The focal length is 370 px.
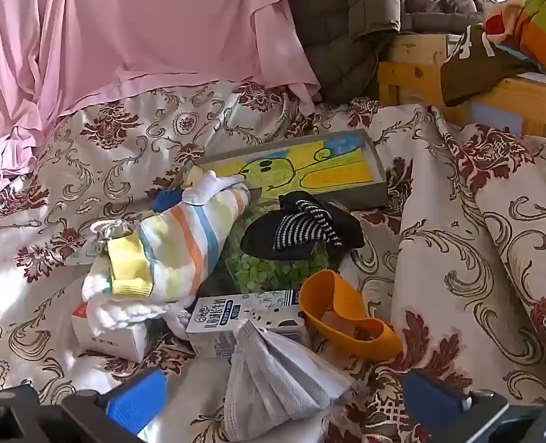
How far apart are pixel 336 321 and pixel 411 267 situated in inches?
3.76

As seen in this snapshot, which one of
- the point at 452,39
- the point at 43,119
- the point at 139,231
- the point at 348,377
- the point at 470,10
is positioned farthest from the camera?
the point at 43,119

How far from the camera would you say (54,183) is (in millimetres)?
704

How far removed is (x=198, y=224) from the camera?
1.190 feet

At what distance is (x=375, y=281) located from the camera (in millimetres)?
370

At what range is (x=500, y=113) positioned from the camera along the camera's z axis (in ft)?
1.63

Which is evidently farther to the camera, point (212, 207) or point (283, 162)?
point (283, 162)

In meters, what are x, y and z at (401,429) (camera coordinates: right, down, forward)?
(0.084, 0.133, 0.203)

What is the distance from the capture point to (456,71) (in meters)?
0.56

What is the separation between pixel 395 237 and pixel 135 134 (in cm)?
62.9

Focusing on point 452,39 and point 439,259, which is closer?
point 439,259

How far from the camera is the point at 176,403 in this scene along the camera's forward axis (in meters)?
0.28

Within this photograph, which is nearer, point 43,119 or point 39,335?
point 39,335

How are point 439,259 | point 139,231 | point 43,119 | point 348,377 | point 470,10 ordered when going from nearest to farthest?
point 348,377 → point 439,259 → point 139,231 → point 470,10 → point 43,119

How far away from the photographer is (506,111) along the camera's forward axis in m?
0.48

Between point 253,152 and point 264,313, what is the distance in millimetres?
478

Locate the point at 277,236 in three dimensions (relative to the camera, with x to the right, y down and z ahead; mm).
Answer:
(4, 14, 357)

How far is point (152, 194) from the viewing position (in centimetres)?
68.6

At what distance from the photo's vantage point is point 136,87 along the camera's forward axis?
898mm

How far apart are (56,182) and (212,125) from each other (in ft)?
1.20

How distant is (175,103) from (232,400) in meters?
0.78

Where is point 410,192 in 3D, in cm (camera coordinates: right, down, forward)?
(16.4, -3.9, 42.5)

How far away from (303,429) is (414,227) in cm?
23.5
